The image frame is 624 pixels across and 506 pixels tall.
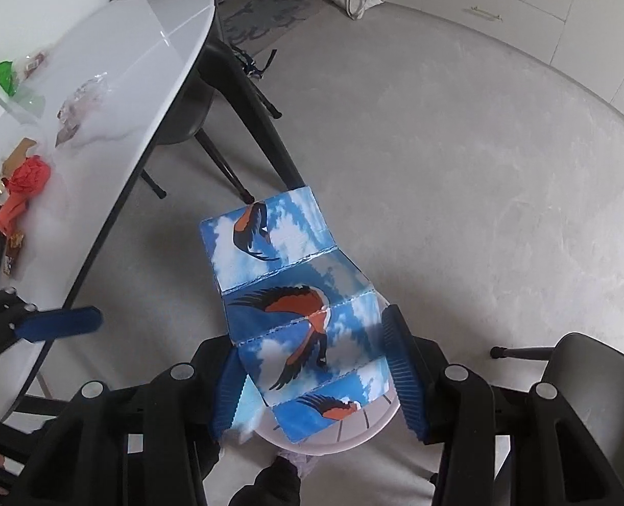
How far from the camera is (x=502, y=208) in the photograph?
934 millimetres

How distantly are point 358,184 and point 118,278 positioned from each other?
1024 millimetres

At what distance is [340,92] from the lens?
123.6 centimetres

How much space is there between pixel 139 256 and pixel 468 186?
4.197 feet

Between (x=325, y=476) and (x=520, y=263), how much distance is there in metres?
0.896

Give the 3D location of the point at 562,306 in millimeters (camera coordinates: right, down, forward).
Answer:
(819, 192, 783)

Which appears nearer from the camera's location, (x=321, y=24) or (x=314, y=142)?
(x=314, y=142)

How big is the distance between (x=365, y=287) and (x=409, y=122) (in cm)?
120.0

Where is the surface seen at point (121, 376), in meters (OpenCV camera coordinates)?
(-0.728, 0.484, 0.979)

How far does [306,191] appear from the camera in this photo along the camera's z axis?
127 mm

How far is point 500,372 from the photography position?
770 millimetres

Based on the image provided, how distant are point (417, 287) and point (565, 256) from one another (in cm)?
56.6

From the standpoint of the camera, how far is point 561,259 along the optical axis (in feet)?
2.727

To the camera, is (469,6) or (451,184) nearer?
(451,184)

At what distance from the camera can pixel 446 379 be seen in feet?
0.233

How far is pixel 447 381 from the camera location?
0.231ft

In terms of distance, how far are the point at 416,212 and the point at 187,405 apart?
1012mm

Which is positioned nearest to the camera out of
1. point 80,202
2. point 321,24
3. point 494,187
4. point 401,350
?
point 401,350

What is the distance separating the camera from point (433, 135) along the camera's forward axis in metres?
1.080

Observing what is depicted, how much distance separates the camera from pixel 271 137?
0.758 m

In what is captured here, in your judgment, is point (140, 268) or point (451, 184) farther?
point (140, 268)

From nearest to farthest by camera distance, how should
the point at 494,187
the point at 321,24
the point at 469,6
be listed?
the point at 494,187, the point at 469,6, the point at 321,24

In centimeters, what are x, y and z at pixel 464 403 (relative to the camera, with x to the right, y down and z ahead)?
(3.6, 3.6, 6.2)
